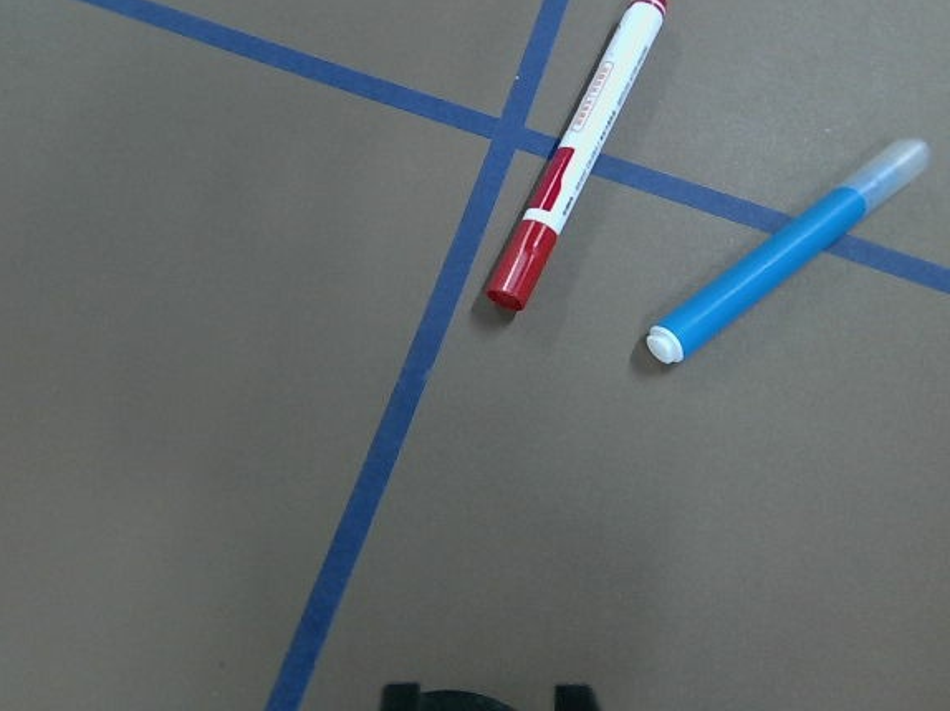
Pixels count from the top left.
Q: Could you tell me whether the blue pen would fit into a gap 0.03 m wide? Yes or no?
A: yes
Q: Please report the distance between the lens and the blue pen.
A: approximately 0.266 m
